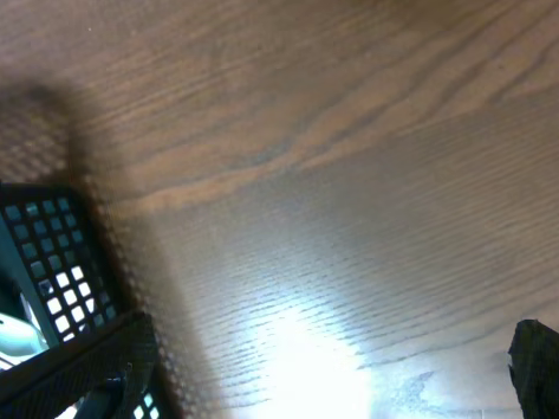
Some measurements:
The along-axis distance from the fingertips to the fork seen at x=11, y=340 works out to 14.3 cm.
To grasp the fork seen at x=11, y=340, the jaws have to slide left.
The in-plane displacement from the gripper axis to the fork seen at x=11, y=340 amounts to 24.0 cm left and 14.0 cm down.
